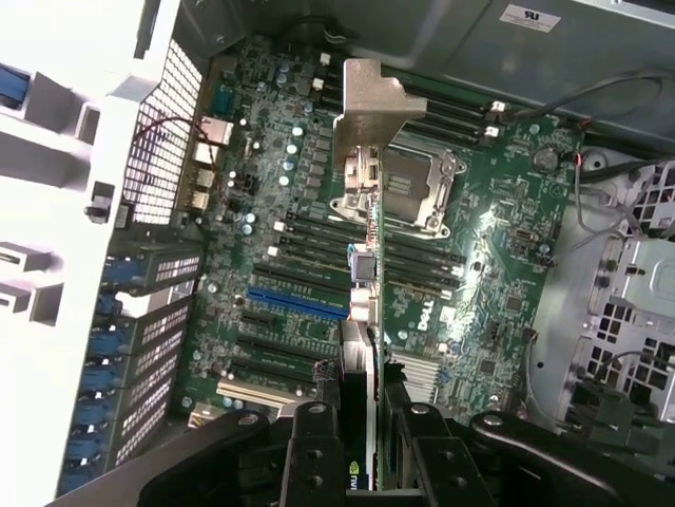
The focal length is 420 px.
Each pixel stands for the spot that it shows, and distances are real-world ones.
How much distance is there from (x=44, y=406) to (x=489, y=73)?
13.81 inches

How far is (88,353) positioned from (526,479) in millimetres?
195

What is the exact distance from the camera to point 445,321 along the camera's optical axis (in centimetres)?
35.2

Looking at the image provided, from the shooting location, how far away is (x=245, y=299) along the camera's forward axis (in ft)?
1.138

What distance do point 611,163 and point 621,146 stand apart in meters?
0.017

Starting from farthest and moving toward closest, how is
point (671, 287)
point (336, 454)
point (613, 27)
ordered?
1. point (671, 287)
2. point (613, 27)
3. point (336, 454)

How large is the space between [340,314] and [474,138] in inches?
7.17

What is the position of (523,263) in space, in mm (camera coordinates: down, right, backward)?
(4, 159, -351)

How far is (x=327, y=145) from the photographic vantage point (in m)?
0.337

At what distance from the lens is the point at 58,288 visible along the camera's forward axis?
0.340m

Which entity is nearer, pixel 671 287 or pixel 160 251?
pixel 160 251

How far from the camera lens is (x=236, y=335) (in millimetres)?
348

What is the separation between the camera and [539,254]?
351 millimetres

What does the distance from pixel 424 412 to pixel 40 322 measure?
0.332m

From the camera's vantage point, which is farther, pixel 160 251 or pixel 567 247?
pixel 567 247

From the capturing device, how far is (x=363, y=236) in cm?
34.5

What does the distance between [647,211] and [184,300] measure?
38.4cm

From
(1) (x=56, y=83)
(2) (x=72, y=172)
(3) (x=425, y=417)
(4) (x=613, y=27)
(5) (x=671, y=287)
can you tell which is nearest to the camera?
(3) (x=425, y=417)

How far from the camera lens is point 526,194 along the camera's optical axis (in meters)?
0.348

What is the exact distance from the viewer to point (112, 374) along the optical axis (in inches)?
9.24

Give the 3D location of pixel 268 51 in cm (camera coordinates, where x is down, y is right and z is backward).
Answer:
(-16.9, -5.5, -33.7)

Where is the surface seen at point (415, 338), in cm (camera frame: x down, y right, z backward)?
(6.8, 6.7, -35.2)

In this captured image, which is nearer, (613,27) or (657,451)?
(613,27)
